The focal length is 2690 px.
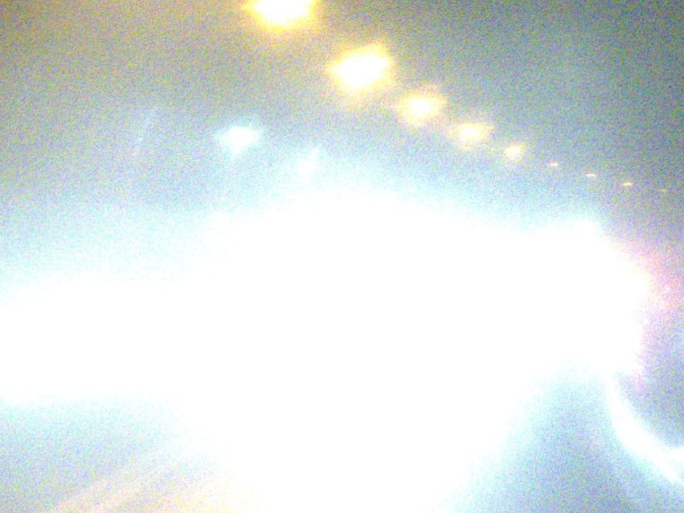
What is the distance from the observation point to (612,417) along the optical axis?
27.1m

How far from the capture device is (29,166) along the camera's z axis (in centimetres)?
4020

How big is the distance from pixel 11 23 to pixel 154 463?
56.9 ft

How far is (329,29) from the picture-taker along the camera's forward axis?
40.5 metres

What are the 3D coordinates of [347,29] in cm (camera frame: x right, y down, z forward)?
(7, -339, 4046)

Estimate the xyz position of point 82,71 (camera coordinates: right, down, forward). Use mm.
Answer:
(-4028, -2854, 42013)

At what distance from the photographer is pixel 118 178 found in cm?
4715

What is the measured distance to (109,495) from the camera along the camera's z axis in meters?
17.7

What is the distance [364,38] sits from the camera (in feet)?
133

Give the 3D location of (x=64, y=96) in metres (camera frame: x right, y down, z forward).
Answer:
(-4.26, -2.43, 41.54)

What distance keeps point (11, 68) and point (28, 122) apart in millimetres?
2122

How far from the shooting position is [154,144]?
50.0 metres

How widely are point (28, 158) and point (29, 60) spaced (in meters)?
2.05

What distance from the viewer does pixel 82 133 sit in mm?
44025

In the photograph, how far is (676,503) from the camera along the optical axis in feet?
57.1
